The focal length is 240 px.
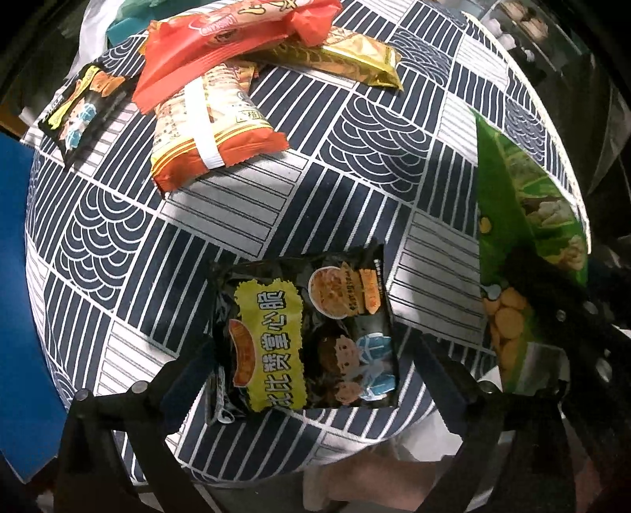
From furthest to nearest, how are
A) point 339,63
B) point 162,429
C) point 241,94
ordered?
point 339,63, point 241,94, point 162,429

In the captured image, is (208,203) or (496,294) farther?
(208,203)

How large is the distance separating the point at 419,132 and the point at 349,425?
206 mm

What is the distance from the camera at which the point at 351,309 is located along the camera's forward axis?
4.34 inches

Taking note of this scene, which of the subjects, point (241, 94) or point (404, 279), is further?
point (404, 279)

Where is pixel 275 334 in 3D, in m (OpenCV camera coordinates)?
(-0.017, 0.030, 0.102)

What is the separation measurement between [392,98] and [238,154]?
13.7cm

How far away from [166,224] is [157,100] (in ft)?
0.245

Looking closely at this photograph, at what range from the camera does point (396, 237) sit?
5.65 inches

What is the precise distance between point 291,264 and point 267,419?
0.286 feet

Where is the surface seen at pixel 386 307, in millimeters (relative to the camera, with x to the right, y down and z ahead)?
(36, 21, 115)

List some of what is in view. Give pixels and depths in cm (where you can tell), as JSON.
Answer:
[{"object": "patterned tablecloth", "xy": [355, 130], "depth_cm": 14.9}, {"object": "red bag", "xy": [232, 40]}, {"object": "blue box", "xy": [20, 276]}, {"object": "black snack packet", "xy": [303, 331], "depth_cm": 10.4}, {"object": "gold packet", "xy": [346, 59], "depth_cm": 12.5}, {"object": "orange-and-white packet", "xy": [209, 130], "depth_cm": 9.6}]

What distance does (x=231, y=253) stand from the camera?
13.3 cm

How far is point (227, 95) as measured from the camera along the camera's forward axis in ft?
0.304

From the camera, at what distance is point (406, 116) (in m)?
0.154

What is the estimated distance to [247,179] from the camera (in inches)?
5.40

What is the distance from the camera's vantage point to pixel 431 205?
0.490 feet

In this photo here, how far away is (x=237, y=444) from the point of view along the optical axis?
109mm
